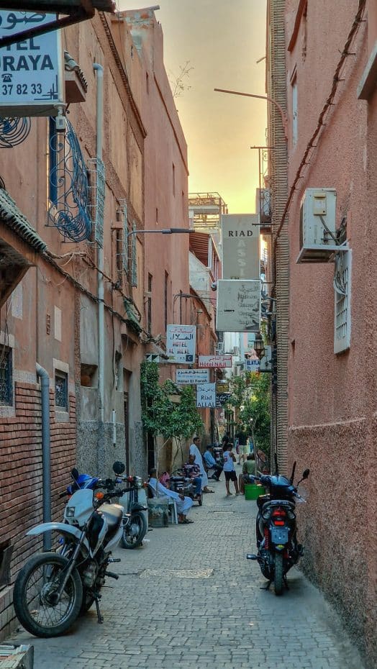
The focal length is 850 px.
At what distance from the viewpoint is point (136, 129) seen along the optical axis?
21.4 m

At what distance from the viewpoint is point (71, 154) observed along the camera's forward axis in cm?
1236

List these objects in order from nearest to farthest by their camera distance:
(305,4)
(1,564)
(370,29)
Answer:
(370,29), (1,564), (305,4)

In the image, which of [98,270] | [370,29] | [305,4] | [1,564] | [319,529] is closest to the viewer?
[370,29]

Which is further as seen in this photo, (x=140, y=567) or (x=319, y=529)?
(x=140, y=567)

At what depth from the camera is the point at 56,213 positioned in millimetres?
11195

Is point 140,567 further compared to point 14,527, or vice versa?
point 140,567

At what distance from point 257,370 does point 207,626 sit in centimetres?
1810

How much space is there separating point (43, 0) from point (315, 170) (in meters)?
6.95

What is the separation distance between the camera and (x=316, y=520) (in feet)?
31.4

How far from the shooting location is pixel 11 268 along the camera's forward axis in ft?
24.1

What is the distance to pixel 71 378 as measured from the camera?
483 inches

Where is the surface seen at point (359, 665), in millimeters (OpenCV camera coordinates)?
(1306, 2526, 6523)

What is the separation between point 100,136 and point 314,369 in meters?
6.95

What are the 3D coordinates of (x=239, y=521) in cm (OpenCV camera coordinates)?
(110, 404, 1848)

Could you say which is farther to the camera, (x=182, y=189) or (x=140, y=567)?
(x=182, y=189)

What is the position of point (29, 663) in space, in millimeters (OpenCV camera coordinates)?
(-979, 2021, 5242)

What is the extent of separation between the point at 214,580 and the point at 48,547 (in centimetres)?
250

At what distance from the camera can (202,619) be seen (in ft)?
28.0

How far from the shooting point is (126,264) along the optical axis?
1842 cm

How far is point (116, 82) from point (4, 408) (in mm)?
11854

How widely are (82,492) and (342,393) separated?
2749mm

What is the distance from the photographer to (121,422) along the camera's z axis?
1725cm
